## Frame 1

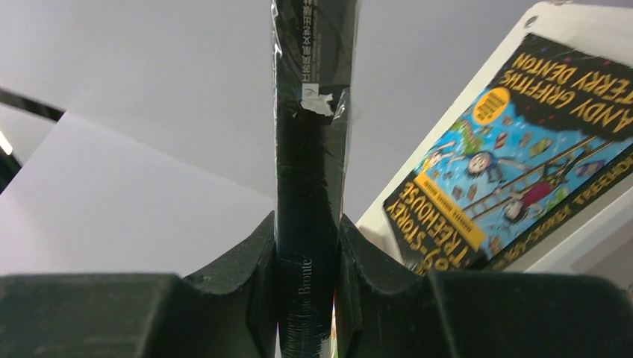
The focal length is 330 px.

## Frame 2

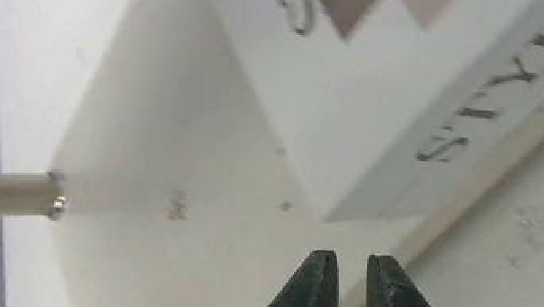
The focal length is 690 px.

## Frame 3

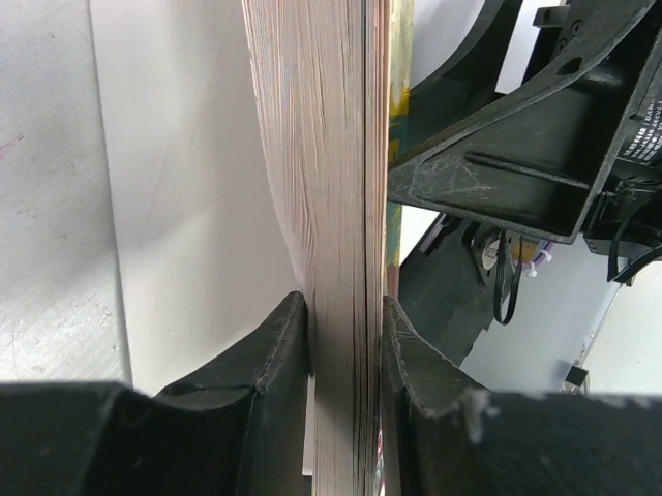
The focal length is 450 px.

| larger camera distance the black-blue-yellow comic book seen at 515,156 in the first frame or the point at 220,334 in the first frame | the black-blue-yellow comic book seen at 515,156 in the first frame |
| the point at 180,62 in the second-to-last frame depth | 32.1 centimetres |
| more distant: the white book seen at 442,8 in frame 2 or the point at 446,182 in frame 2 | the point at 446,182 in frame 2 |
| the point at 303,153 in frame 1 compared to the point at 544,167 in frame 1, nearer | the point at 303,153 in frame 1 |
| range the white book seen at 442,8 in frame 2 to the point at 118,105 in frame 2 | 24.8 centimetres |
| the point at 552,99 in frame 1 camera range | 21.5 centimetres |
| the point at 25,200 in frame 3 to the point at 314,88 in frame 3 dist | 10.8 centimetres |
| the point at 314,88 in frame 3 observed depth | 10.6 centimetres |
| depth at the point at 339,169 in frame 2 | 17.4 centimetres |
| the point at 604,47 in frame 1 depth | 20.1 centimetres |
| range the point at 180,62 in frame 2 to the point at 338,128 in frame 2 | 16.0 centimetres |
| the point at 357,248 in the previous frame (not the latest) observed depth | 22.8 centimetres |
